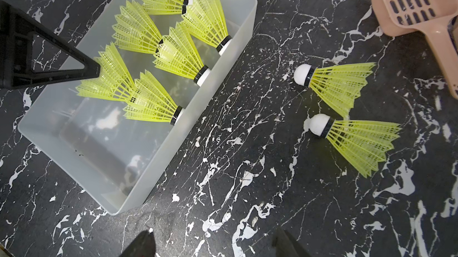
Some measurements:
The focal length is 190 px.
The neon yellow-green plastic shuttlecock near (137, 36) is the target. How far do I shift sideways and vertically to align, in centimetres?
left by 10.4 centimeters, up by 8.6 centimeters
Can you tell how far the neon yellow-green plastic shuttlecock near (137, 36) is from the camera, in centimetres?
~24.7 centimeters
Should the TCP slide left or right to align with the frosted translucent plastic storage box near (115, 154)?
left
Let me know the depth of the frosted translucent plastic storage box. In centimetres, please.
~27.0 centimeters
